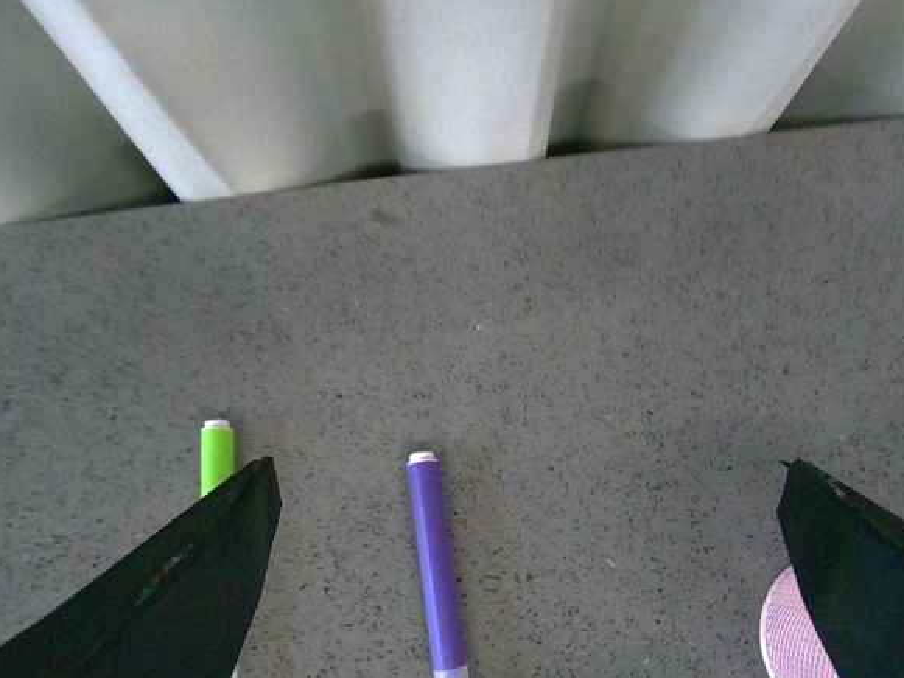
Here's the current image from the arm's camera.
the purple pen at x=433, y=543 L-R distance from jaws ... 2.4 cm to the left
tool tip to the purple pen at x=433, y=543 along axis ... 12.6 cm
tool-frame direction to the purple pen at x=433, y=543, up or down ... down
